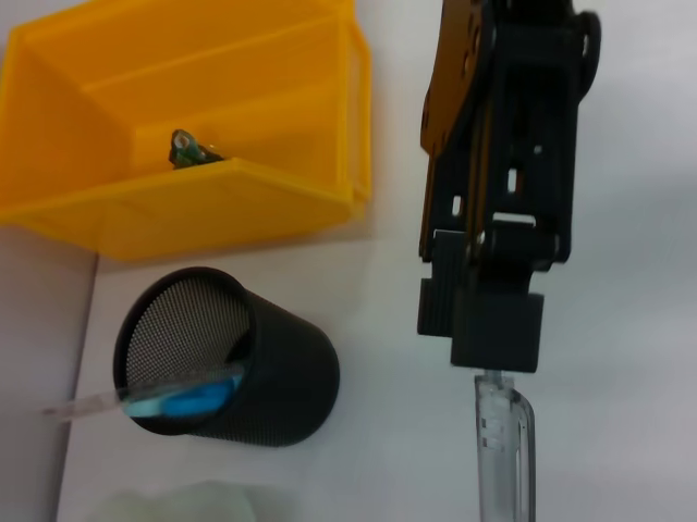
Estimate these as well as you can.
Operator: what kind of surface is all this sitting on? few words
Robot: A plain white, smooth surface
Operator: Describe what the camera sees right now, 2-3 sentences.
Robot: A black and orange gripper comes in from the top, with a clear plastic pen-like item at its tip. To the left, a black mesh cup holds a few items, some of them blue, and beyond it is a yellow-orange bin with a small dark green object inside. Something pale and blurry is partly visible at the bottom edge.
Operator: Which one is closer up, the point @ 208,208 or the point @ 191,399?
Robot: point @ 191,399
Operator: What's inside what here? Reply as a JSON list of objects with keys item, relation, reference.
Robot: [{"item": "small dark green object", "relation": "in", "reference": "yellow-orange bin"}, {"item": "blue item", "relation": "in", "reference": "black mesh cup"}]
